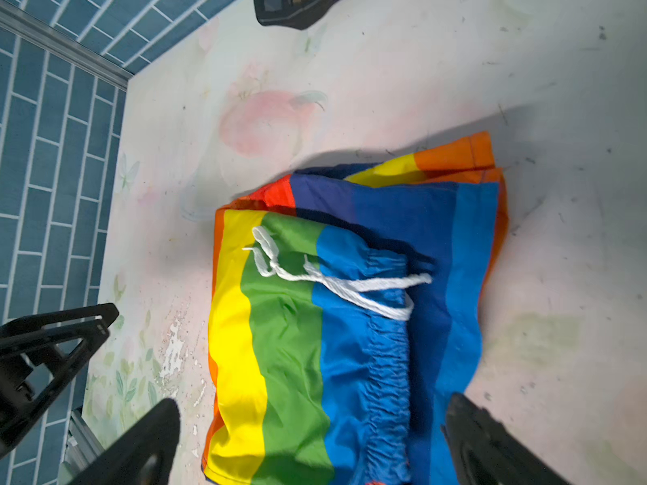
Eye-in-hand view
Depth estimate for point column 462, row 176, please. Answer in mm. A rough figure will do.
It's roughly 179 millimetres from the lens.
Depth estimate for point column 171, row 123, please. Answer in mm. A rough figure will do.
It's roughly 474 millimetres from the lens.
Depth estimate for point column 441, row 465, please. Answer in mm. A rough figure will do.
It's roughly 176 millimetres from the lens.
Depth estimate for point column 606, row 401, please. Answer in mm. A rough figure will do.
It's roughly 154 millimetres from the lens.
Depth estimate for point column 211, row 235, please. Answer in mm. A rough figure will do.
It's roughly 368 millimetres from the lens.
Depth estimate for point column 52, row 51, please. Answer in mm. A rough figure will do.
It's roughly 516 millimetres from the lens.
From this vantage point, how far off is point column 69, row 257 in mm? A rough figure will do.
553 millimetres or so.
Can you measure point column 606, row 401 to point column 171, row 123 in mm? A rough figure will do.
Somewhere around 600 millimetres.
